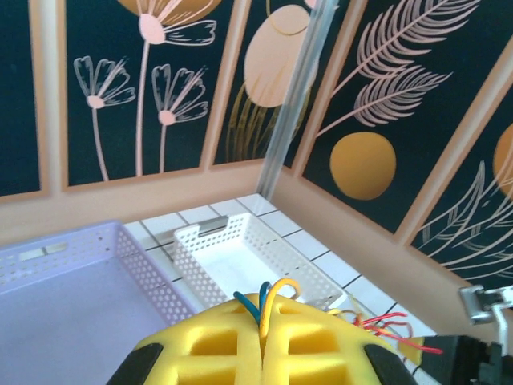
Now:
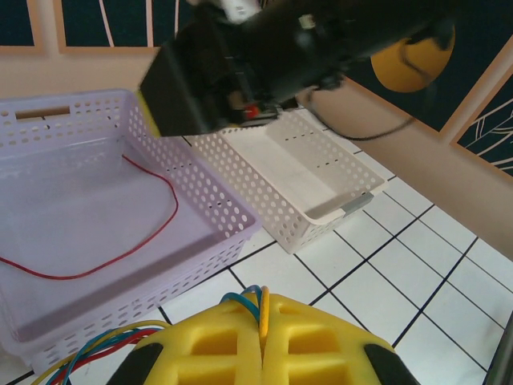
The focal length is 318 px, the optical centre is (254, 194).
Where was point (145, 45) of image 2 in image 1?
[134, 175]
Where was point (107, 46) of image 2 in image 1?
[103, 181]
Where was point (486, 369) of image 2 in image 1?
out of view
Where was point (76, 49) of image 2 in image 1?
[76, 187]
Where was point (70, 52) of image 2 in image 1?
[71, 190]
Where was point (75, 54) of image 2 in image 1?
[75, 192]
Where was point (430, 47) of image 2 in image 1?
[378, 165]
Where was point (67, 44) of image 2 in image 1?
[69, 184]
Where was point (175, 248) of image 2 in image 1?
hidden
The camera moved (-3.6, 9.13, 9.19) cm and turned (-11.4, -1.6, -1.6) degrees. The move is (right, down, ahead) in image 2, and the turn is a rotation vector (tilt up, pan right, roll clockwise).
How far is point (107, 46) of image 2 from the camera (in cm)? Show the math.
Match in image 1: (103, 181)
Lens distortion: small
With the camera's turn undone = (103, 181) rotated by (11.4, 1.6, 1.6) degrees = (111, 113)
Disparity in y = 113 - 46 = 67 px
Pixels from centre = 113 - 194 = -81 px
Depth = (focal length * move down - pixels from centre * move ahead) / disparity = (318 * 9.13 - (-81) * 9.19) / 67 = (2903.34 - (-744.39)) / 67 = 3647.73 / 67 = 54.4 cm
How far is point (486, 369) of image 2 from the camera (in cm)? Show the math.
Match in image 1: out of view, so can't triangulate
Depth ≈ 40.6 cm
